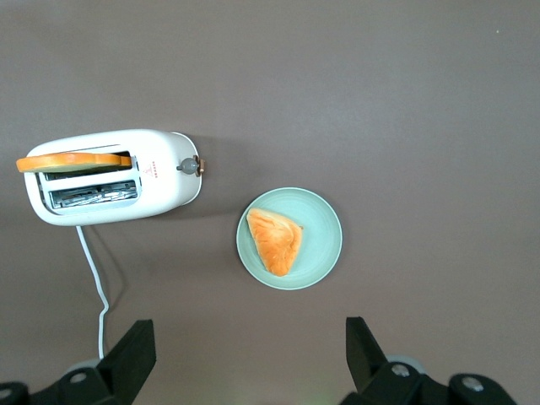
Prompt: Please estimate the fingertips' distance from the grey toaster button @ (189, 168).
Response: ~364 millimeters.

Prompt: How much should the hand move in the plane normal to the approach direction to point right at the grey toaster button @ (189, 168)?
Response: Left by 117 millimeters and up by 62 millimeters.

